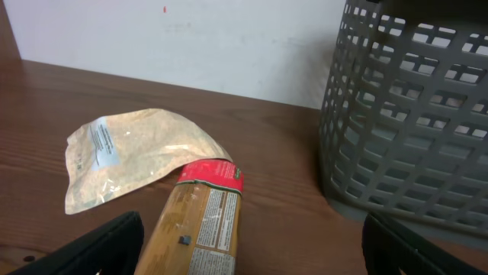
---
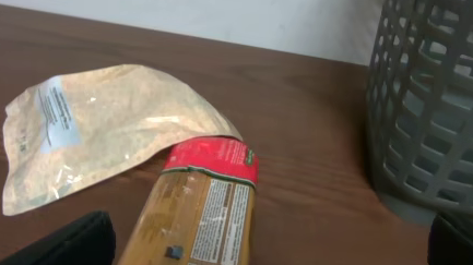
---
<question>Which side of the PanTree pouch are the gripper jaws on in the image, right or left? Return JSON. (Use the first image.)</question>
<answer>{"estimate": "right"}</answer>
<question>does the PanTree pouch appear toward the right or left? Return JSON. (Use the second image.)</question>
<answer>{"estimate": "left"}</answer>
